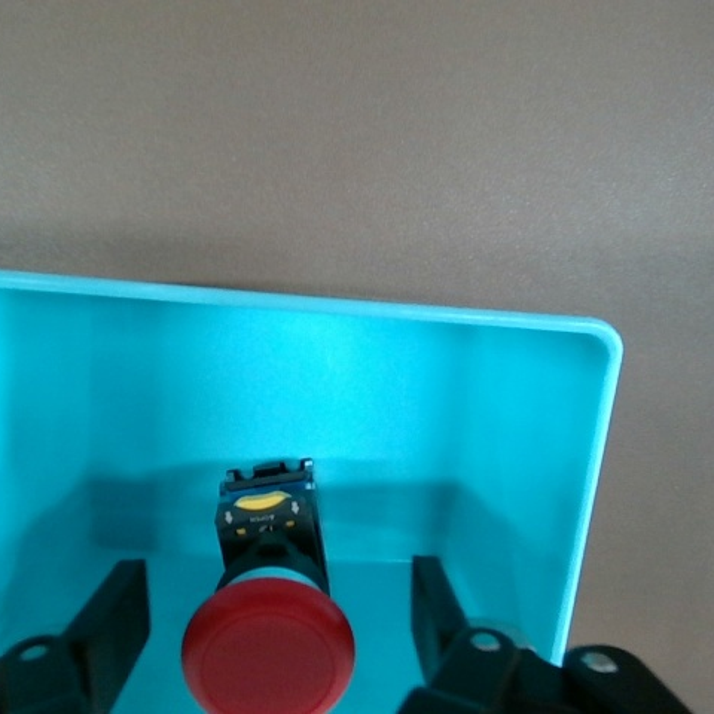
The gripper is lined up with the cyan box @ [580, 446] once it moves 7.0cm right and 4.6cm up.
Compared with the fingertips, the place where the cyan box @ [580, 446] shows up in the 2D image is higher.
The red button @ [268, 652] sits 4.6cm from the gripper's fingertips.
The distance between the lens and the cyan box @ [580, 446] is 13.0cm.
